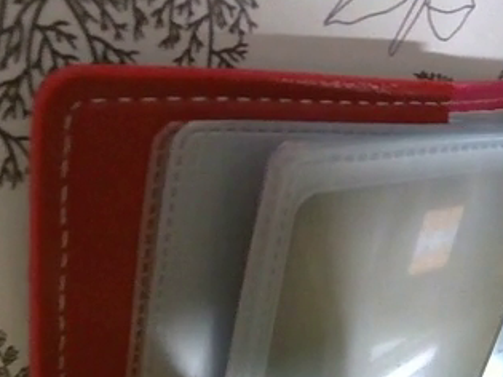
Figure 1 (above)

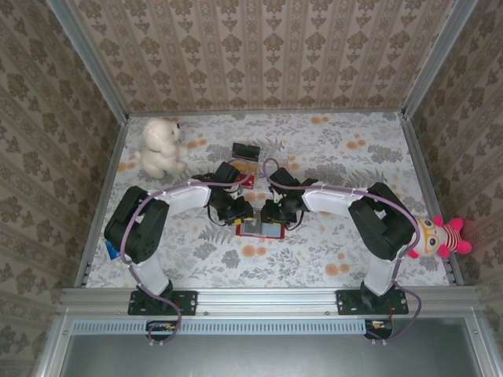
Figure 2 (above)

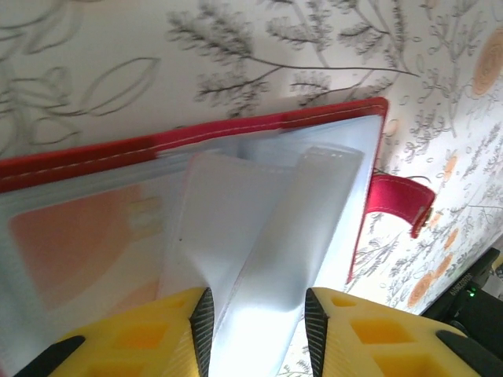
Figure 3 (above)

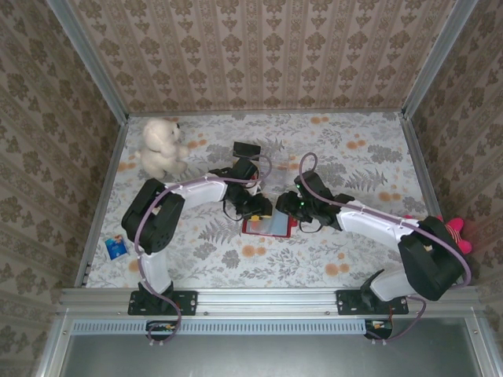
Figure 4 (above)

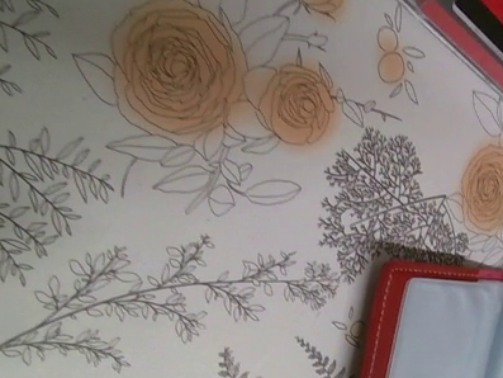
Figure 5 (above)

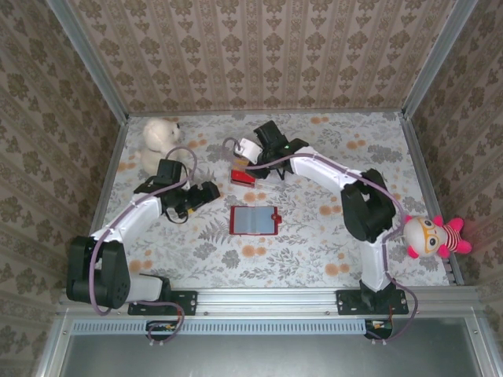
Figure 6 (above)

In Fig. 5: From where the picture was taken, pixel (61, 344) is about 0.146 m away.
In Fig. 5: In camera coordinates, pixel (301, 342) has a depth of 0.180 m.
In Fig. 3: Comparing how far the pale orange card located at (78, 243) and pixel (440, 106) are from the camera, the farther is pixel (440, 106).
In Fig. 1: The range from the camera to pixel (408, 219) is 0.092 m.
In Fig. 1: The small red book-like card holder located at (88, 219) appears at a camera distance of 0.074 m.
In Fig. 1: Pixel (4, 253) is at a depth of 0.077 m.
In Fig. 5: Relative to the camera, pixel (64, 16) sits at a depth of 0.140 m.
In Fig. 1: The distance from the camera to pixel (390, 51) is 0.090 m.
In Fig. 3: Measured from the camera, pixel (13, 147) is 0.065 m away.
